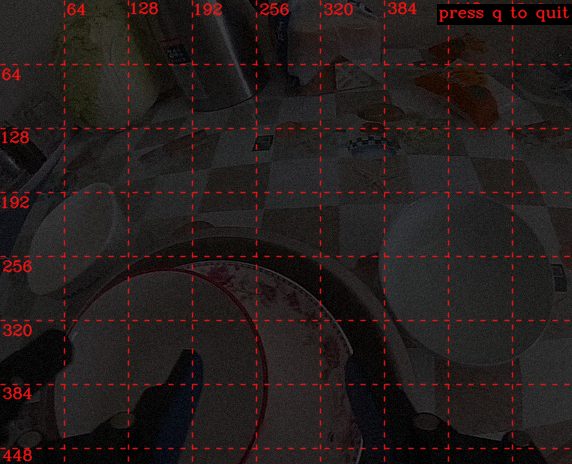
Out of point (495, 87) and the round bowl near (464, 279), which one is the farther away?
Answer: My answer is point (495, 87).
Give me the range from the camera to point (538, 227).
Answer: 9.1 in, roughly.
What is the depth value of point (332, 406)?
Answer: Maybe 6.1 in.
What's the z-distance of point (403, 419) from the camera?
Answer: About 2.9 in from the camera.
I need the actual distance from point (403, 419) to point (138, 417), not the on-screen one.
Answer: Looks like 2.8 in.
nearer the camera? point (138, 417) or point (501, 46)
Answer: Point (138, 417) is closest.
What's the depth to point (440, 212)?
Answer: Its depth is about 8.1 in.
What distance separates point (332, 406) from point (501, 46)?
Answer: roughly 23.1 in
